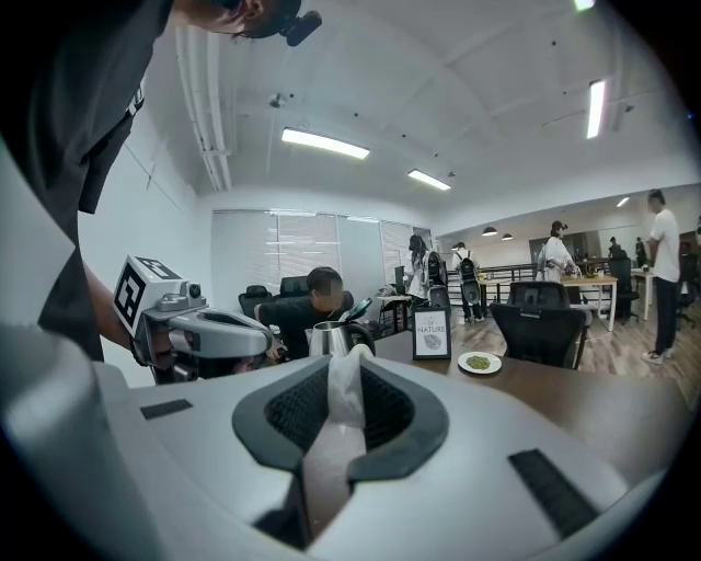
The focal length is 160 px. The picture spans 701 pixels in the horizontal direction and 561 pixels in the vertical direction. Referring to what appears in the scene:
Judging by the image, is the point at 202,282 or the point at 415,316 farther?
the point at 202,282

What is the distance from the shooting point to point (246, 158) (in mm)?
2366

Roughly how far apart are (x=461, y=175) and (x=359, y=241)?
3.59m

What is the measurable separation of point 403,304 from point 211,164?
11.691 ft

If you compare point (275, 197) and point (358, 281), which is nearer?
point (275, 197)

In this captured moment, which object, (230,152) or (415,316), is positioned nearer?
(415,316)

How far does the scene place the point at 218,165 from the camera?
179.1 cm

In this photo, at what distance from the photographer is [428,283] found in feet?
6.12

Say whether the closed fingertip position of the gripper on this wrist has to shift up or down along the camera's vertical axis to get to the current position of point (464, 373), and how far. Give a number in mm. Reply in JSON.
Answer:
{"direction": "down", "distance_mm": 271}

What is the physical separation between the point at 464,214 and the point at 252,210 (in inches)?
204.20

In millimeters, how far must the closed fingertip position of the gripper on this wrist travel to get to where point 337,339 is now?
395

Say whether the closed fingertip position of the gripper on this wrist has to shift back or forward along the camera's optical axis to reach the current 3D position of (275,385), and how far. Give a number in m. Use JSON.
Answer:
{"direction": "back", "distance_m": 0.040}

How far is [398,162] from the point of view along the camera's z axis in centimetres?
330.9

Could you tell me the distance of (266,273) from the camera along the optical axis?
2.56m

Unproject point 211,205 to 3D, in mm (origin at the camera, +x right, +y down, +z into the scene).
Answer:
(-2225, -1168, 2145)

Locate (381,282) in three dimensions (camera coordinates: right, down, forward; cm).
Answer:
(75.1, 12.3, 358.3)

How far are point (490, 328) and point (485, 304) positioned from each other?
850mm

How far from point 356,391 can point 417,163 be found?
4.63m

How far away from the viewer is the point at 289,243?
2754mm

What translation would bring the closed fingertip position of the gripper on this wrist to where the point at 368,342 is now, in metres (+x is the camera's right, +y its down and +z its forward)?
(0.072, 0.151, 0.382)

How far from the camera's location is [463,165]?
3.27 meters

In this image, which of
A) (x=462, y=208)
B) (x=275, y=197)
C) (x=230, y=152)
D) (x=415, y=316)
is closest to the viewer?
(x=415, y=316)

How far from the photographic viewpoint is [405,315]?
2.66 meters

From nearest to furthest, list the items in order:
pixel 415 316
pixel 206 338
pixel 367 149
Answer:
pixel 206 338, pixel 415 316, pixel 367 149

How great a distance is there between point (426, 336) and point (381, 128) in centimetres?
343.6

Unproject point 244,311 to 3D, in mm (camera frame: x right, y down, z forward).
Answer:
(-1500, 515, 2167)

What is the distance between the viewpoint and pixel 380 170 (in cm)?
353.2
